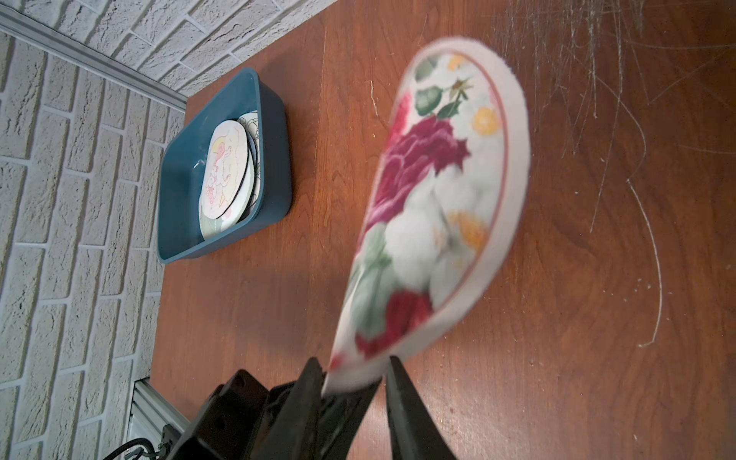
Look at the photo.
What's the z-distance of the spot at 310,193 from the camera, in cm?
Answer:
39.1 centimeters
What's the z-distance of the spot at 234,140 from the camera, in cm?
Answer:
48.3 centimeters
What's the z-distance of the spot at 55,390 from the camera, in cm?
Answer:
57.6 centimeters
What's the z-distance of the spot at 327,314 from the camera, in cm?
Answer:
34.9 centimeters
What's the z-distance of the spot at 519,23 from the camera, in cm?
Answer:
24.9 centimeters
What's the z-distance of the spot at 219,53 from the camera, in cm?
Answer:
56.9 centimeters
Tell me the distance between the camera and the spot at 365,190. [cm]
Answer:
33.4 centimeters
